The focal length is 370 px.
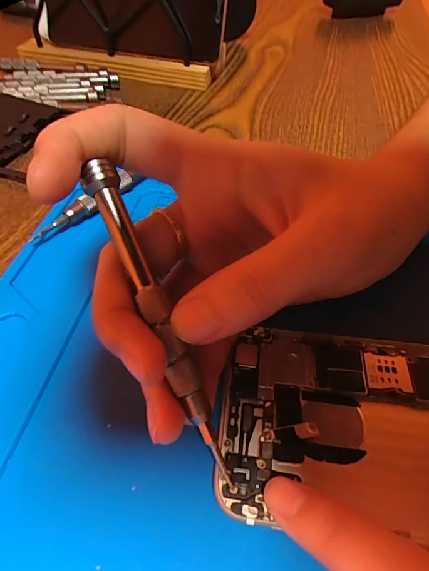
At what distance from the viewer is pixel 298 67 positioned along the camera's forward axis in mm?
346

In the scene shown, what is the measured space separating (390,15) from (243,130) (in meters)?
0.401

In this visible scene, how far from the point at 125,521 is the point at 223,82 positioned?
1.083 feet

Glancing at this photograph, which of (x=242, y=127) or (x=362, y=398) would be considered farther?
(x=242, y=127)

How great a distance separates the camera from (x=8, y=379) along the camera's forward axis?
0.135 meters

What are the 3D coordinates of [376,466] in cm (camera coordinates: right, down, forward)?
(5.2, 5.8, 11.7)

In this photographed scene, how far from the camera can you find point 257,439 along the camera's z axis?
12.3cm

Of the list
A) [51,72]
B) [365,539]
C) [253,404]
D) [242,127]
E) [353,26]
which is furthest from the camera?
[353,26]

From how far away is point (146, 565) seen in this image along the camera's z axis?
0.333ft

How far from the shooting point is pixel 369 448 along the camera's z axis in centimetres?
12.1

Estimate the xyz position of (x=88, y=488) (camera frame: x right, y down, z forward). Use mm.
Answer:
(-39, 63, 113)

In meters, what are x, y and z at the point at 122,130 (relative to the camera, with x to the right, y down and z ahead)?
(-0.027, -0.046, 0.108)

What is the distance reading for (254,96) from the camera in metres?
0.307

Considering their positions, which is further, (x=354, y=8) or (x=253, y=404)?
(x=354, y=8)

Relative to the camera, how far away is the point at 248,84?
322mm

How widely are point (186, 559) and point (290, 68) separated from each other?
1.241 ft

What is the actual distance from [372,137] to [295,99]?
78mm

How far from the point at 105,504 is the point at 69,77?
31.0 cm

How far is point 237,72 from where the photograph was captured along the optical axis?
336mm

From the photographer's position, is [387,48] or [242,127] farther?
[387,48]

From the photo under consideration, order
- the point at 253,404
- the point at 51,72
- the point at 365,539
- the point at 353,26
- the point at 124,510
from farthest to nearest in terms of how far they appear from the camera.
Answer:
the point at 353,26 → the point at 51,72 → the point at 253,404 → the point at 124,510 → the point at 365,539

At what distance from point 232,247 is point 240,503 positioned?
82 millimetres

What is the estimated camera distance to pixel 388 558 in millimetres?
82
